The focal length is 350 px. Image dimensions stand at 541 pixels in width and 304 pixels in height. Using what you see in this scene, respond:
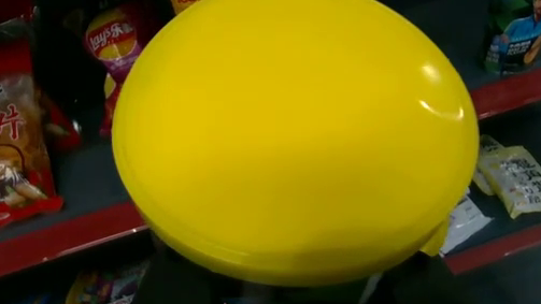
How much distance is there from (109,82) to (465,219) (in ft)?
2.48

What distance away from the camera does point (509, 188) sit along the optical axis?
2.641 ft

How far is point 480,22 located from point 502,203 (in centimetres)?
42.7

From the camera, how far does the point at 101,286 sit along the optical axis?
0.80m

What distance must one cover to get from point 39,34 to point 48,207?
305 mm

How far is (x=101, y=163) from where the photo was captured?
485mm

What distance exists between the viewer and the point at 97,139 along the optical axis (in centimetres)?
54.3

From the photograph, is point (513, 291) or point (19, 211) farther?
point (513, 291)

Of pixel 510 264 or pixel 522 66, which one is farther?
pixel 510 264

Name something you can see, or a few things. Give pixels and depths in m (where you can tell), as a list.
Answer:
- red shelf lip [32, 254]: 0.407 m
- can [297, 133]

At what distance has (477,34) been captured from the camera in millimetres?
568

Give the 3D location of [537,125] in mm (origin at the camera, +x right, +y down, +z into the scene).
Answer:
(712, -70, 958)

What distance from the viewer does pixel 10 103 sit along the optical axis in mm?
460

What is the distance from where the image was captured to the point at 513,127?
37.85 inches

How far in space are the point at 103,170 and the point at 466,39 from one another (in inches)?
22.75

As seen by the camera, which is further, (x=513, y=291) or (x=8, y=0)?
(x=513, y=291)

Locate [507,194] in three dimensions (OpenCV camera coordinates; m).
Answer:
(0.531, 0.098, 0.795)

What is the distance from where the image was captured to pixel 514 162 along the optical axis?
86.3 cm
